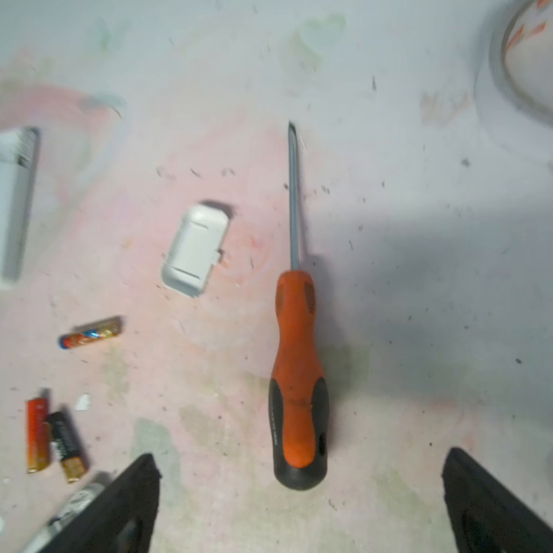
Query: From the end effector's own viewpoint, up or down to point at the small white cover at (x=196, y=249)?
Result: up
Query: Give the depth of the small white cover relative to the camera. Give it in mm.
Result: 210
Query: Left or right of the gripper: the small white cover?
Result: left
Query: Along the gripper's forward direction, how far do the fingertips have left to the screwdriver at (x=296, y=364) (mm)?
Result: 56
